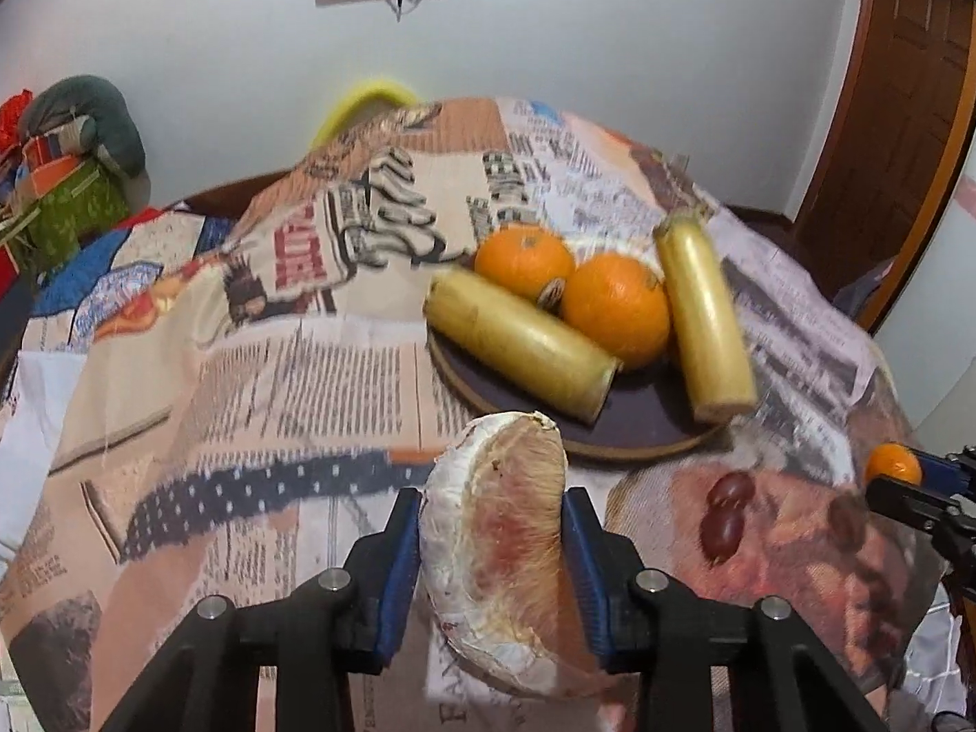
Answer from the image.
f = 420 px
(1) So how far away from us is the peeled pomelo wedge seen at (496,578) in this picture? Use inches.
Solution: around 4 inches
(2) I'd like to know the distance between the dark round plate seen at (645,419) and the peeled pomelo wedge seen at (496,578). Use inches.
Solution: around 5 inches
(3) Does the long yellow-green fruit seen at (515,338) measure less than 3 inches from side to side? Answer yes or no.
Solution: yes
